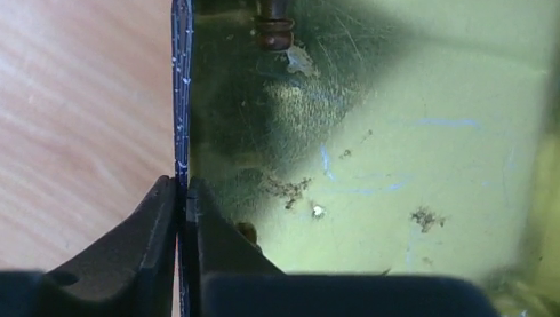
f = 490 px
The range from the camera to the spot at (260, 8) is 15.8cm.
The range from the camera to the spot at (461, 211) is 18.7cm.
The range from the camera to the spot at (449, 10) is 16.9cm.
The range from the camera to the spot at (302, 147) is 17.5cm.
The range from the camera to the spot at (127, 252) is 8.4cm.
